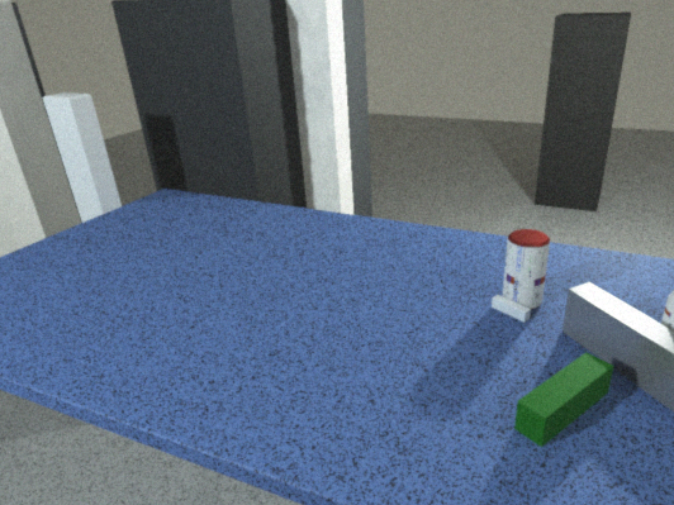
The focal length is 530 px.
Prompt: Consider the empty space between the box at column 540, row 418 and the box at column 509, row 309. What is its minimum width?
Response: 14.8 centimeters

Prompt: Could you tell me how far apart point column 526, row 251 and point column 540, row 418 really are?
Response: 30.3 centimeters

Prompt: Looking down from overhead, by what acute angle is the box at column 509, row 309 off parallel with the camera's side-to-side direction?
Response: 53°

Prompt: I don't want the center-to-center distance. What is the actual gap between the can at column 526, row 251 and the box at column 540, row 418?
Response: 17.6 centimeters

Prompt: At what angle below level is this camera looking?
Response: 25°

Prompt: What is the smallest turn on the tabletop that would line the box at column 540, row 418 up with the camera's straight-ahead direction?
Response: 57°

